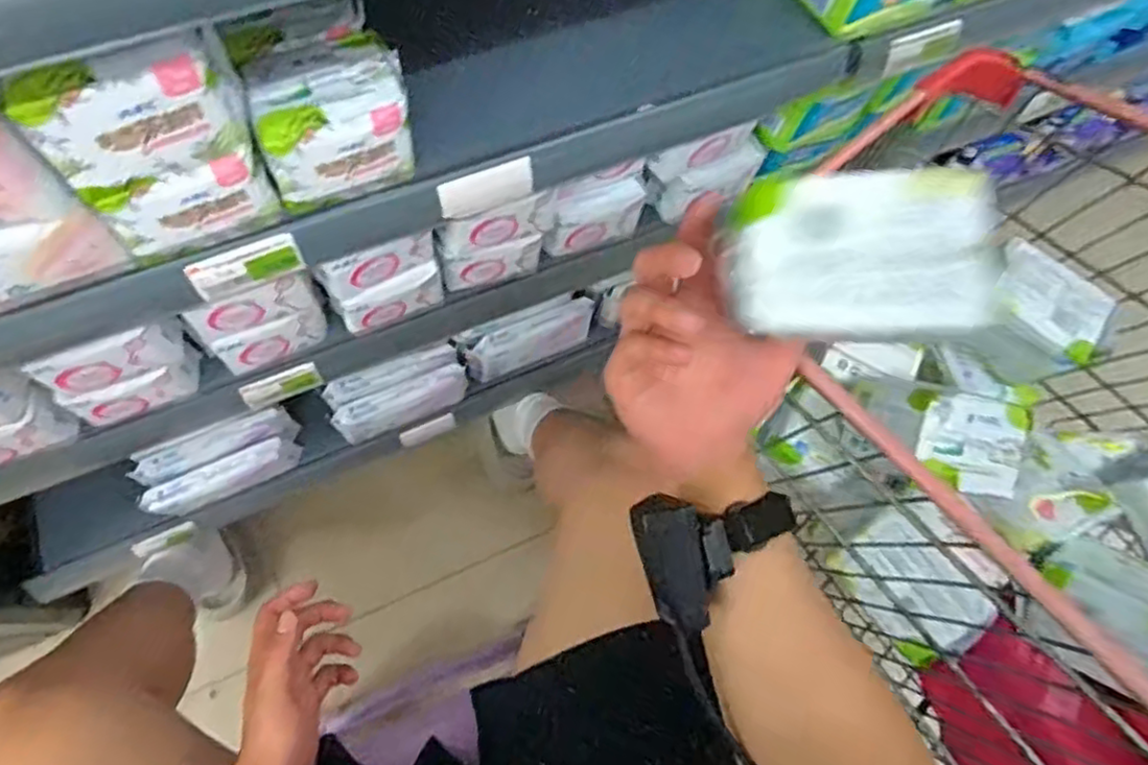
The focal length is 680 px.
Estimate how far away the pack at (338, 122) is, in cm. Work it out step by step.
Edge pixels: (314, 43), (351, 198)
Actual size: about 11.8 cm
Apparent size = sqrt((351 - 314)^2 + (198 - 43)^2) = 159 px
Distance = focal length * actual size / apparent size = 680 * 11.8 / 159 = 50.5 cm
